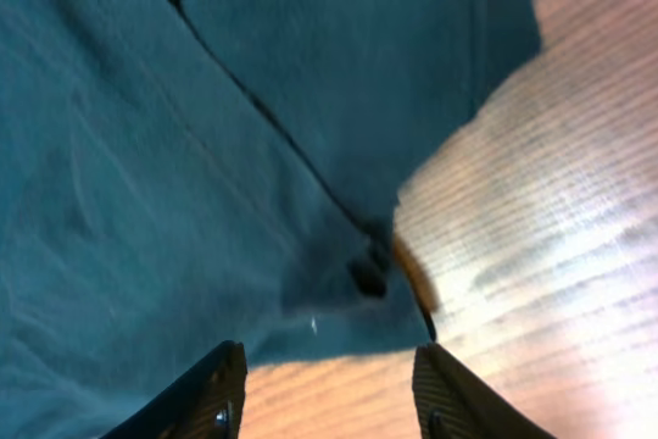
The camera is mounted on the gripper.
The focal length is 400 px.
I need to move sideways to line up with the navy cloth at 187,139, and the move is 0.052 m left.
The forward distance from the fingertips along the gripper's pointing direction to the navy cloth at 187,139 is 0.072 m.
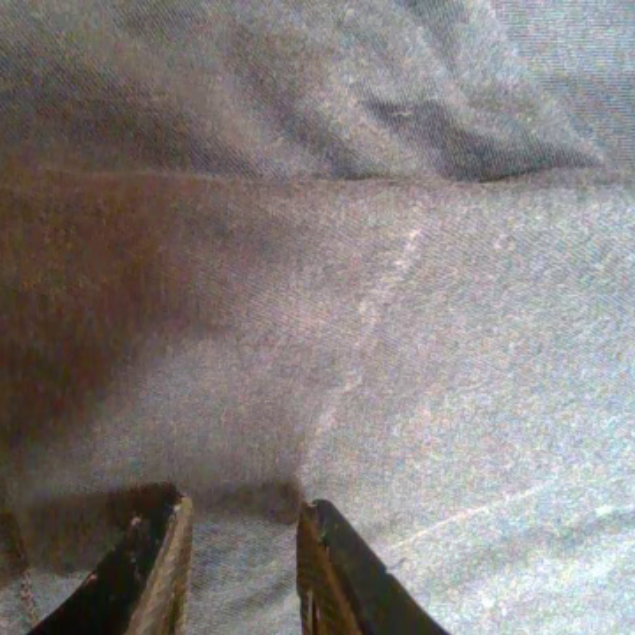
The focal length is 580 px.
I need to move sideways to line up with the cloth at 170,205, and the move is 0.011 m left.
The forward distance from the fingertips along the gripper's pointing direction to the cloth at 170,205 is 0.014 m.
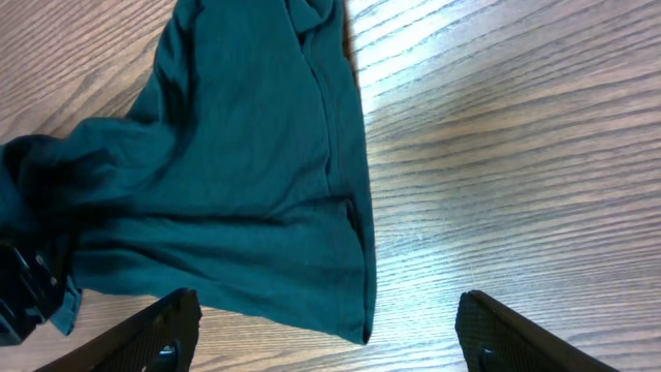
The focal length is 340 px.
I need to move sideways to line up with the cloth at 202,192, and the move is 0.101 m left.
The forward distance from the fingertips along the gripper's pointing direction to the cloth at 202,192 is 0.169 m.
